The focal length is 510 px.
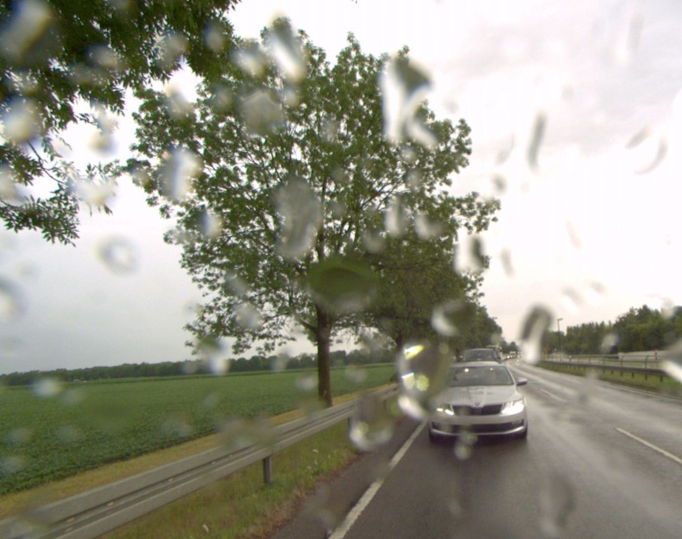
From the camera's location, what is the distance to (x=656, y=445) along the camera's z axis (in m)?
7.18

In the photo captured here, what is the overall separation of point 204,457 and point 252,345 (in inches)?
302

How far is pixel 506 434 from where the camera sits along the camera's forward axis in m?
8.09

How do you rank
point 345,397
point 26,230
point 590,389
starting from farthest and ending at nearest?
point 345,397, point 590,389, point 26,230

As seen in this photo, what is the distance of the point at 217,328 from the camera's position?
19424 mm

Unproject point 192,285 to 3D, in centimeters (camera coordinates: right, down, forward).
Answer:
(-505, 75, 2063)

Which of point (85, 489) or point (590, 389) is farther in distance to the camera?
point (590, 389)

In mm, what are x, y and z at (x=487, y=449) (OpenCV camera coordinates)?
(2380, 2908, 7715)

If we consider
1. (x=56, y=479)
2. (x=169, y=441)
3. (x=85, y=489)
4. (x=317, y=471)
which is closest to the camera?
(x=317, y=471)

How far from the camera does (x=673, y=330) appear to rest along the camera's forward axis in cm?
4667

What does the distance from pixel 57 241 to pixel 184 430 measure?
19511 mm

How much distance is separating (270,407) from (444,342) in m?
34.5

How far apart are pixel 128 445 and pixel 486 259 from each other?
14893 millimetres

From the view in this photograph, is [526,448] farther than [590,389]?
No

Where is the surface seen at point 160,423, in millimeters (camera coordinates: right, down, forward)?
(-8097, 7339, 25898)

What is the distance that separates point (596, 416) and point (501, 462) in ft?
18.1

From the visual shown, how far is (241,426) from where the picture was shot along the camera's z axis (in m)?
24.7

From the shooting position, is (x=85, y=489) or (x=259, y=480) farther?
(x=85, y=489)

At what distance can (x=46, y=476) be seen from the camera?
1514cm

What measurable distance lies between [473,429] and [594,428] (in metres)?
3.53

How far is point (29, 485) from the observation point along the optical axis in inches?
584

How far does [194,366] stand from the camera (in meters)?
19.5

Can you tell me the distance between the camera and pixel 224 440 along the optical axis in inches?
744
